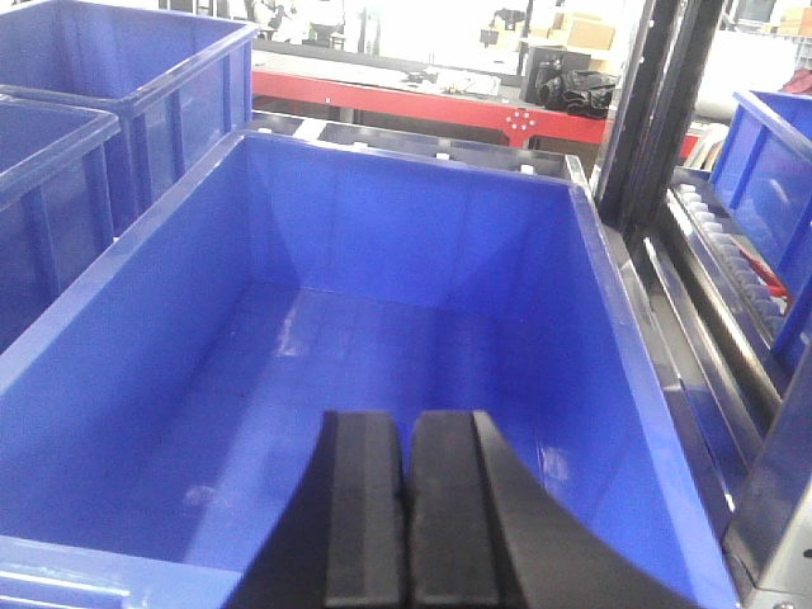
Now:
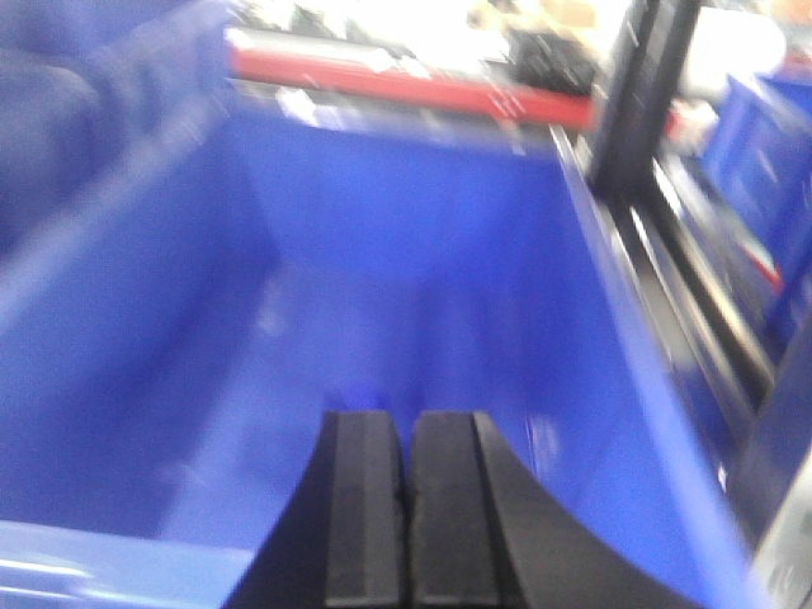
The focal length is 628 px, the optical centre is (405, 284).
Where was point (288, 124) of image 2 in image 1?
[308, 151]
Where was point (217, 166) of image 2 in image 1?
[240, 196]
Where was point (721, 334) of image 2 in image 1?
[731, 359]
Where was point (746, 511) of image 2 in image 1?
[753, 538]
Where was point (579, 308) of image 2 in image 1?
[588, 337]
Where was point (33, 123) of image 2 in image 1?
[67, 157]
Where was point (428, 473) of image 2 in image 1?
on the gripper
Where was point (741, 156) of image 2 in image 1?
[752, 177]
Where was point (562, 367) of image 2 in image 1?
[572, 394]
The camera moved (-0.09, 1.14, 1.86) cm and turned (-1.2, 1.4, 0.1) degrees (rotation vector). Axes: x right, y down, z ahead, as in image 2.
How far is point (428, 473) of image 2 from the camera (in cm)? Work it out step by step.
In image 1: it moves with the camera, so can't triangulate
Depth ≈ 9.7 cm
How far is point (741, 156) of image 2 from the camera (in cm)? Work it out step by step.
In image 1: (752, 177)
Lens distortion: small
With the camera's turn undone = (752, 177) rotated by (1.2, -1.4, -0.1) degrees = (733, 164)
Disparity in x = 733 - 741 = -8 px, too small to triangulate
Depth ≈ 88.2 cm
